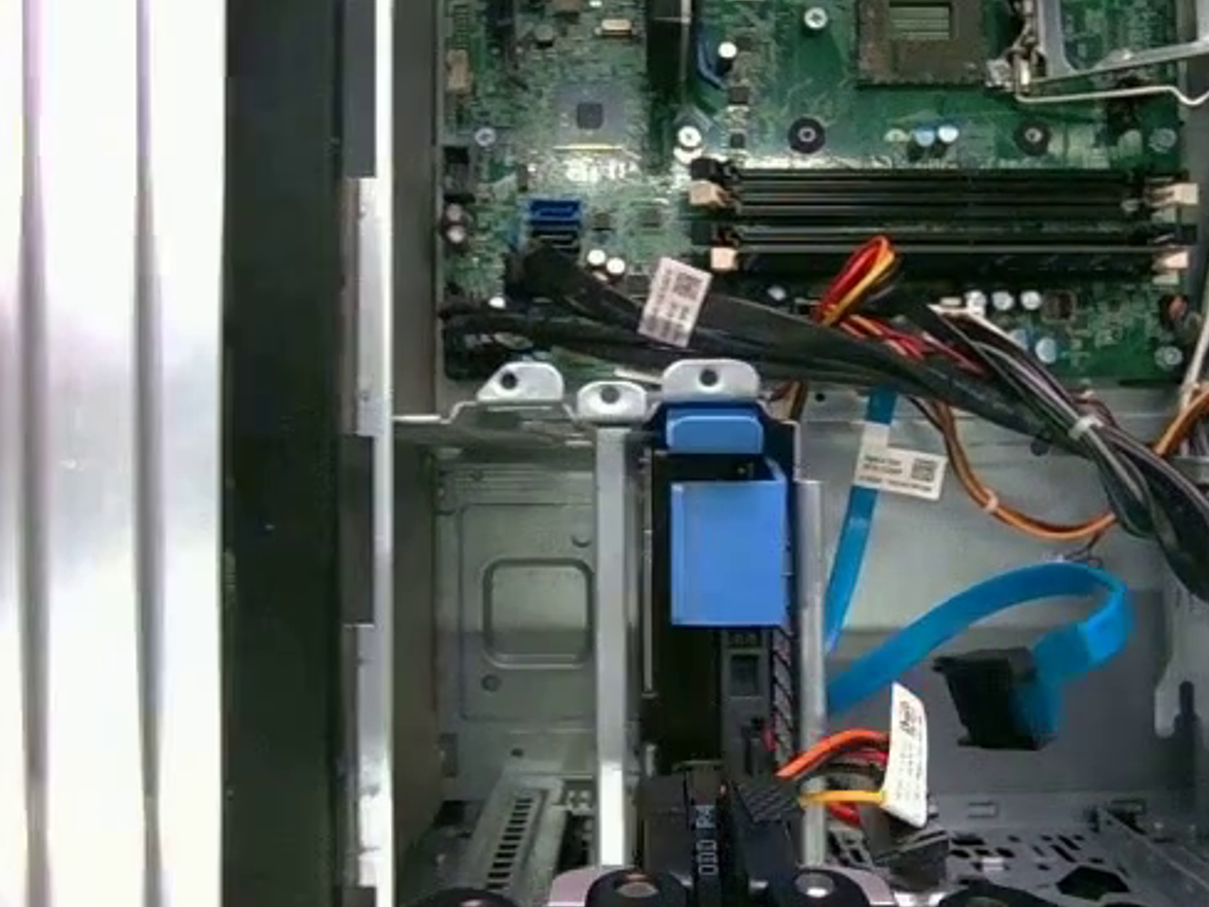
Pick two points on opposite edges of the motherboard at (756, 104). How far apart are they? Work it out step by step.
Actual size ~ 24.0 cm
Edge pixels: (444, 99), (1180, 112)
Apparent size = sqrt((1180 - 444)**2 + (112 - 99)**2) = 736 px
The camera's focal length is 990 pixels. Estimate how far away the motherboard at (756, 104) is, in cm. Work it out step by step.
Depth = focal length * actual size / apparent size = 990 * 24.0 / 736 = 32.3 cm
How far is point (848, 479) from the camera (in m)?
0.323
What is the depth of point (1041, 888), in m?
0.279
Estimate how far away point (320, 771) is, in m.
0.159
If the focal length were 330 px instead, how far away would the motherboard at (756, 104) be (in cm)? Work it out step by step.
Depth = focal length * actual size / apparent size = 330 * 24.0 / 736 = 10.8 cm
